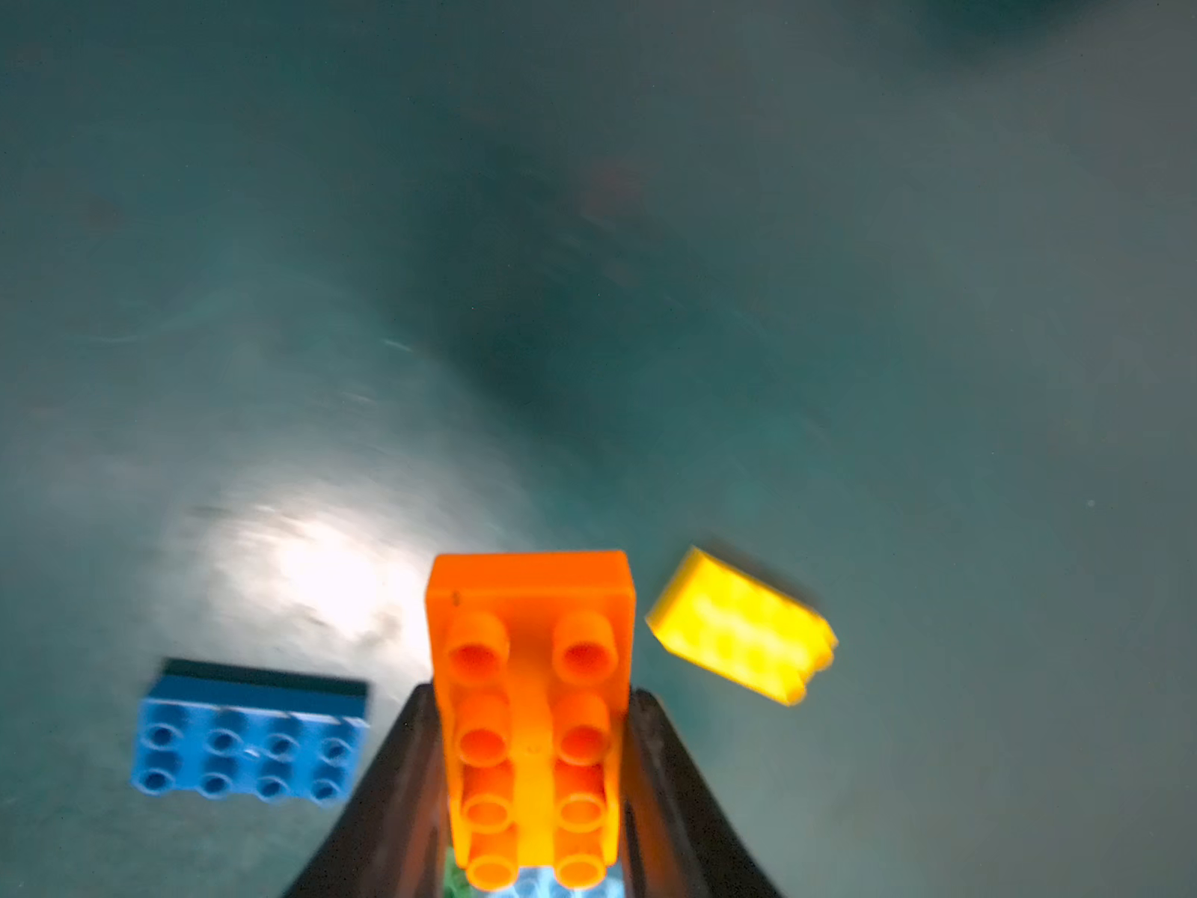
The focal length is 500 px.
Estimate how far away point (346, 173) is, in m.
0.123
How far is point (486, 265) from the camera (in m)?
0.136
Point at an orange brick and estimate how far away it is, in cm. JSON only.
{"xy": [531, 619], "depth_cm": 7.6}
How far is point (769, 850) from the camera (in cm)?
23.6
